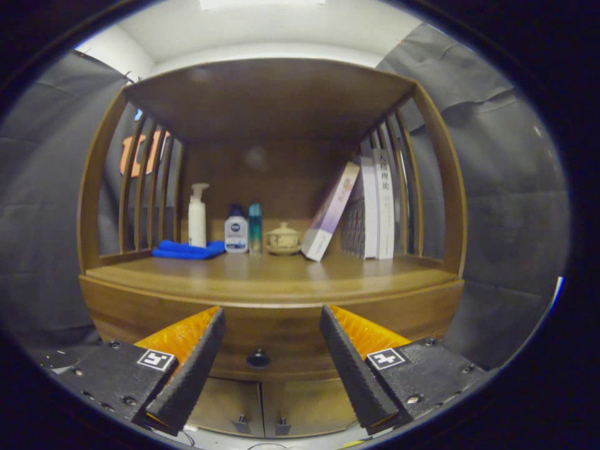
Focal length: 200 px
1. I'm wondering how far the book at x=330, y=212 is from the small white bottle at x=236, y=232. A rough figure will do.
0.25m
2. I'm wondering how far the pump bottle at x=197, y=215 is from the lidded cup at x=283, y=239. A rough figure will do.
0.22m
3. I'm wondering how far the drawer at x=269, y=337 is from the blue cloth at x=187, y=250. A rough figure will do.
0.29m
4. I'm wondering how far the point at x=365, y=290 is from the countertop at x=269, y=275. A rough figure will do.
0.14m
